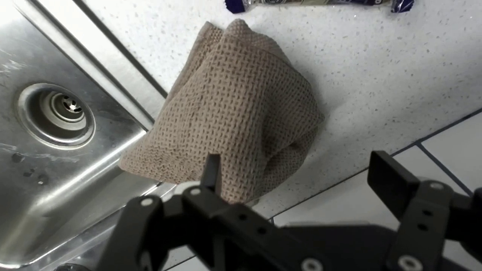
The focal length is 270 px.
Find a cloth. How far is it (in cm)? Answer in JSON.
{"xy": [241, 105], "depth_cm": 21.0}
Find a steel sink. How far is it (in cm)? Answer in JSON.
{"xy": [22, 60], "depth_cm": 38.4}
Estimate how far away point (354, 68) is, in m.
0.28
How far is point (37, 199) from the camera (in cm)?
49.2
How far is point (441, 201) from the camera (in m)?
0.10
